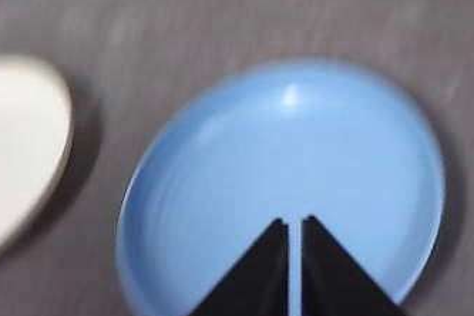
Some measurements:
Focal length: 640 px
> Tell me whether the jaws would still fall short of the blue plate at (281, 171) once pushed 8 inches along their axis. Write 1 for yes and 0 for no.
1
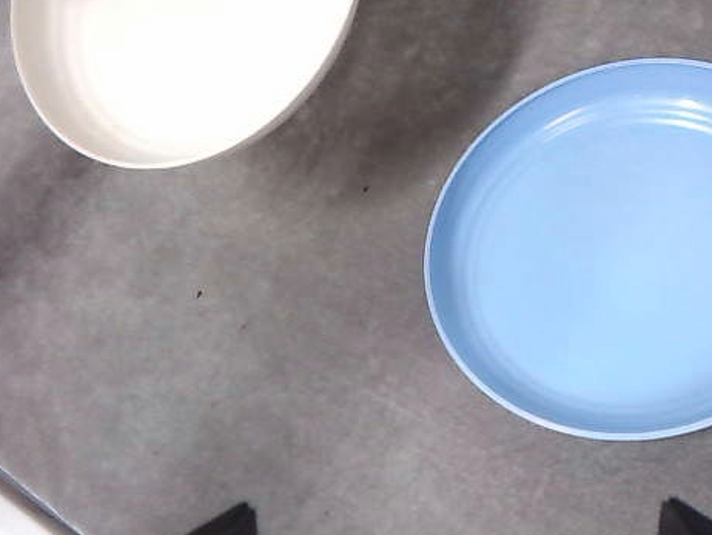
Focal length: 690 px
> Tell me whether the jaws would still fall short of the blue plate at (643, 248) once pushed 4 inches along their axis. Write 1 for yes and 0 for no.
1
